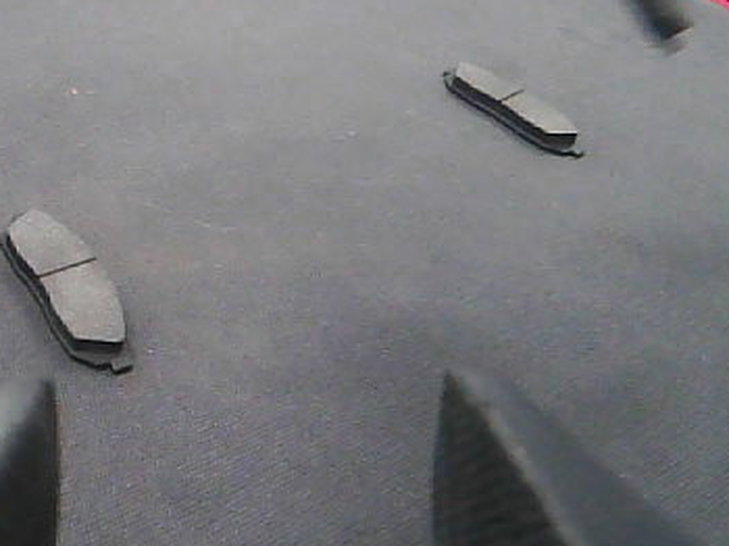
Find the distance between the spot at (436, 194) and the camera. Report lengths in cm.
62.9 centimeters from the camera.
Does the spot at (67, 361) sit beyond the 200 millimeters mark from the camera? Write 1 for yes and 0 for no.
1
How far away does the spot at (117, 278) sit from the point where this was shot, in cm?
Roughly 50.9 centimeters from the viewpoint.
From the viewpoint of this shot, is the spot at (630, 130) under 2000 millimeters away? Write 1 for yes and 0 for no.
1
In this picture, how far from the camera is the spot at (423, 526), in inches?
Around 17.6 inches.
